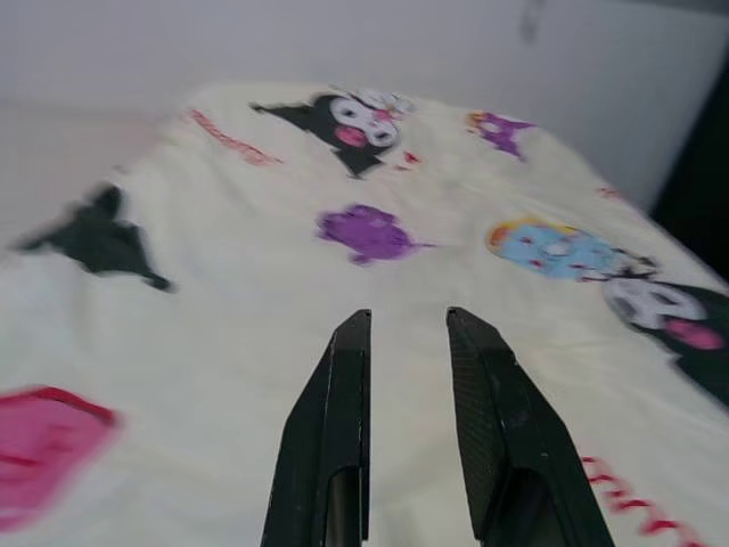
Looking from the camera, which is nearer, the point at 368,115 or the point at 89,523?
the point at 89,523

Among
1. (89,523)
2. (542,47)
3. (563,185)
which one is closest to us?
(89,523)

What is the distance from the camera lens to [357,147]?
25.55 inches

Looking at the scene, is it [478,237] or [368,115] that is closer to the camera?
[478,237]

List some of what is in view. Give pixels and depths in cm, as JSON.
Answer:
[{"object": "pale wall", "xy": [341, 45], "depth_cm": 79.5}]

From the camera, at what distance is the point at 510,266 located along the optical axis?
448 mm

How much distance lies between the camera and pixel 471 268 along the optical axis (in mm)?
434

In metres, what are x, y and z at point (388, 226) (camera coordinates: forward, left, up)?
(0.476, -0.026, 0.044)

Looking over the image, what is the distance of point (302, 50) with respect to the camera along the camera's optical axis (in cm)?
79.4

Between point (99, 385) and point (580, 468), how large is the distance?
0.841 ft

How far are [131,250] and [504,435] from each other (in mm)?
359

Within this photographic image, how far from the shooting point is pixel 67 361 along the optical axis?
10.23 inches

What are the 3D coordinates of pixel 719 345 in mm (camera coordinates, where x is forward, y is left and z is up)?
(382, -297, -64)

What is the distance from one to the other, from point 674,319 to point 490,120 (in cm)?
47.3

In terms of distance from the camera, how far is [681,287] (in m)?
0.460

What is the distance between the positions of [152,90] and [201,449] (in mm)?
766

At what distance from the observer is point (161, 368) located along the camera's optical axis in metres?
0.272

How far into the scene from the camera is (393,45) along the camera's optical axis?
802 millimetres
